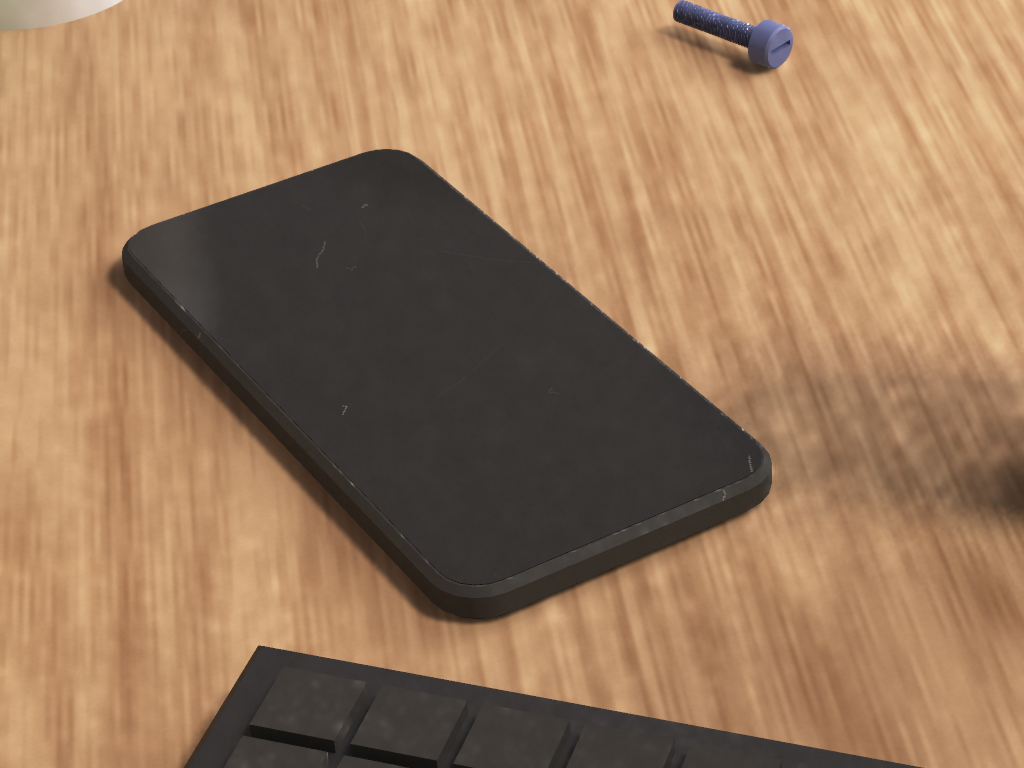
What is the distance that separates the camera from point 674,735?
496 millimetres

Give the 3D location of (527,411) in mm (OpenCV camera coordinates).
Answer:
(3, 6, 587)

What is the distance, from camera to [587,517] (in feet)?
1.828

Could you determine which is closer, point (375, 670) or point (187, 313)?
point (375, 670)

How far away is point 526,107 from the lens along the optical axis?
70.7cm

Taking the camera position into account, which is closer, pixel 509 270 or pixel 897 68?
pixel 509 270

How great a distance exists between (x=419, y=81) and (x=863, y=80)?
0.112 meters

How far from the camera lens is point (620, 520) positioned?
21.88 inches

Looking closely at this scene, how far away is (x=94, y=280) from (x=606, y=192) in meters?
0.122

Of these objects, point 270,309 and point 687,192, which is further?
point 687,192

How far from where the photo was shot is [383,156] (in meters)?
0.675

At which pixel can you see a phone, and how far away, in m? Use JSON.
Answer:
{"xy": [444, 381], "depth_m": 0.597}

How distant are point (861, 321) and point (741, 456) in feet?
0.218

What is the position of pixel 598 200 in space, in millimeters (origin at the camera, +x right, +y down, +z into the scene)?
(20, -43, 670)

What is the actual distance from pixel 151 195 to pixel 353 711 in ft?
0.705

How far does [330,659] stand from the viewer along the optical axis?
51.7 centimetres

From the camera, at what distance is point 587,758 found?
1.600 ft

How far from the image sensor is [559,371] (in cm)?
59.8
